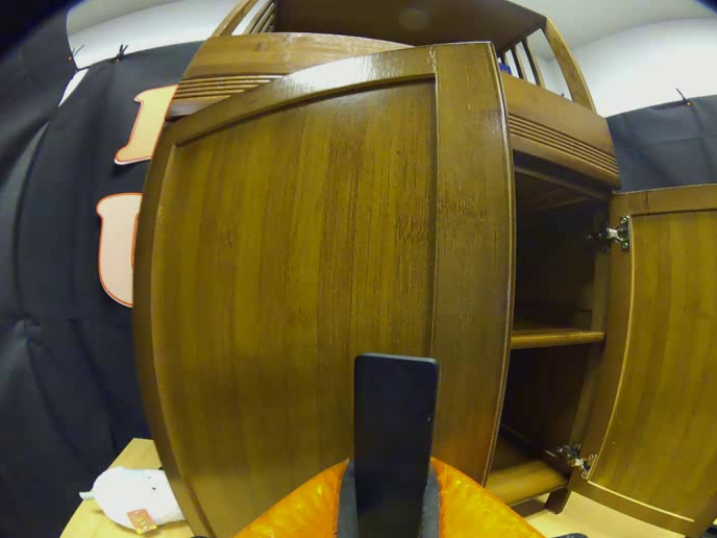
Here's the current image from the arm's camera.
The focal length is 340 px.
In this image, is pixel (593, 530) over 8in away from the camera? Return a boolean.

True

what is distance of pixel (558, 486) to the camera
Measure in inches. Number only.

13.8

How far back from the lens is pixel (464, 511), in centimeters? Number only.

7.2

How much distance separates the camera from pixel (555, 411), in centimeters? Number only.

43.5

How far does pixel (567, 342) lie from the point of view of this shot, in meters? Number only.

0.349

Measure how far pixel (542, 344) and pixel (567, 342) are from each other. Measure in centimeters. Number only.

4.4

